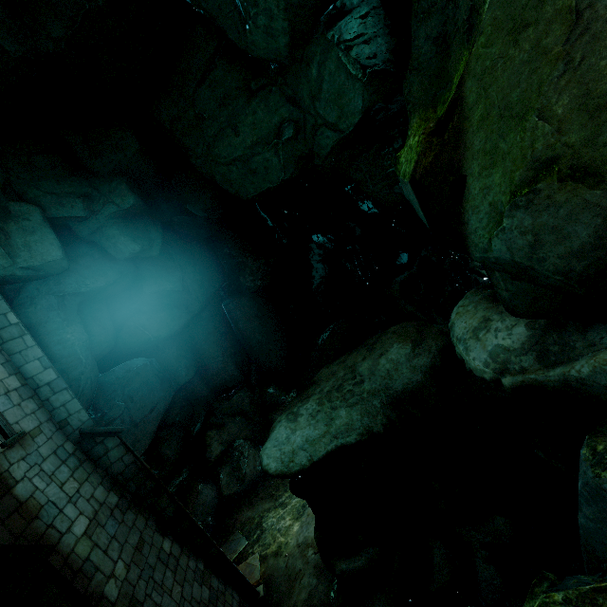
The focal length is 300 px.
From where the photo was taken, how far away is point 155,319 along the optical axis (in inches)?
569

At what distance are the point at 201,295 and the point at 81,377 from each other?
7.07m

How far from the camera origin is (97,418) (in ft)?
36.0

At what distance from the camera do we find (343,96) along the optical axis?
20.6 ft

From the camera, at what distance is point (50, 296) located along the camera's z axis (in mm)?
8961

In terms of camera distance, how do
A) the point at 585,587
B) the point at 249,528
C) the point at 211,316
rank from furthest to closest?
the point at 211,316
the point at 249,528
the point at 585,587

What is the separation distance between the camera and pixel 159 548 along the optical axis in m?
7.80

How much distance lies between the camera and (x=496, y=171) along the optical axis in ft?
10.1

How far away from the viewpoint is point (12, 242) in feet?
25.9

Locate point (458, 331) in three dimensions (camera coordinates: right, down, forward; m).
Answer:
(2.24, 0.40, 4.38)

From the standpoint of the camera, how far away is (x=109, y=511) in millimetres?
7203

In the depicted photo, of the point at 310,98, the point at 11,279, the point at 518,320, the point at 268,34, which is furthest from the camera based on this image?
the point at 11,279

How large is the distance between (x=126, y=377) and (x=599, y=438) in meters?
14.2

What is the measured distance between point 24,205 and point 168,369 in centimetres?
959

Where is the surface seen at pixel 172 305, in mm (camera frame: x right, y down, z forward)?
(-6529, 118, 15086)

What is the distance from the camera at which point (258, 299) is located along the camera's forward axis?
17578 mm

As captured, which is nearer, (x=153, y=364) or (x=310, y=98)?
(x=310, y=98)

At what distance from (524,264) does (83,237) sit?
11.8 m

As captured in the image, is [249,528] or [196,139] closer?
[196,139]

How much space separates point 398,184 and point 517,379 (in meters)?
6.03

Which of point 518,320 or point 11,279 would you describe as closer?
point 518,320

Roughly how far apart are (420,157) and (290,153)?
4.79 meters

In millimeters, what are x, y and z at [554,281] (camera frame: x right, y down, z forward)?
(2475, -220, 2994)
